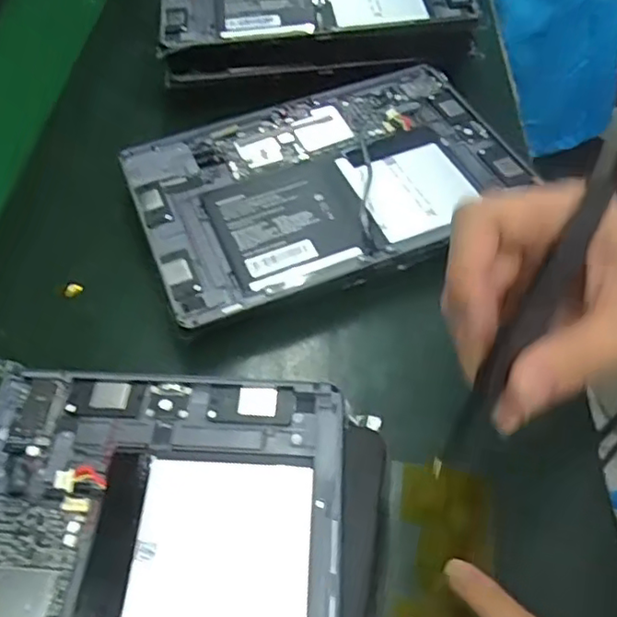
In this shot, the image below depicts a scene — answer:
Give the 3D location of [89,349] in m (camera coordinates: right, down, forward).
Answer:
(-0.142, 0.027, 0.399)

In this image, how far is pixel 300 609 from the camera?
0.795 feet

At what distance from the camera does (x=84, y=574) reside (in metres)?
0.25

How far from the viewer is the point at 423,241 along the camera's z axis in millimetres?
385

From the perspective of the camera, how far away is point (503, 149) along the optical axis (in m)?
0.43

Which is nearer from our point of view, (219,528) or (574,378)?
(574,378)

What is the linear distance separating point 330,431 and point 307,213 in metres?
0.17

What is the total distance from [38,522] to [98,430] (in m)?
0.05

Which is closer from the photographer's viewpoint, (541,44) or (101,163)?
(101,163)

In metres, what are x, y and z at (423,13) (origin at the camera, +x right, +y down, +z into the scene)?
(0.093, -0.239, 0.497)

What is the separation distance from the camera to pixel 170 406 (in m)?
0.30

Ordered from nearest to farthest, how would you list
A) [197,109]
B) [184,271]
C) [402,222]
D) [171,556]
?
[171,556], [184,271], [197,109], [402,222]

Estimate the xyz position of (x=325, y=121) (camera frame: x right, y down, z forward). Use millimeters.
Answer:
(13, -141, 462)

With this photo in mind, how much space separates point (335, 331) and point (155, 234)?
134 mm

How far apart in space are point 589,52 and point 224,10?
638 millimetres

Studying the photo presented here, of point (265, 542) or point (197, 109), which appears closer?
point (265, 542)

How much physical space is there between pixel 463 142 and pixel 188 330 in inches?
9.56

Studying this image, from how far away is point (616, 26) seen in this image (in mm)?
915

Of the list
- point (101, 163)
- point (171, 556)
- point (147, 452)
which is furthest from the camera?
point (101, 163)

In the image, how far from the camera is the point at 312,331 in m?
0.38

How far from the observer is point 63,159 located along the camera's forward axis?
17.71 inches

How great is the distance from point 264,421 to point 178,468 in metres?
0.04

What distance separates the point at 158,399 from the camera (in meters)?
0.30
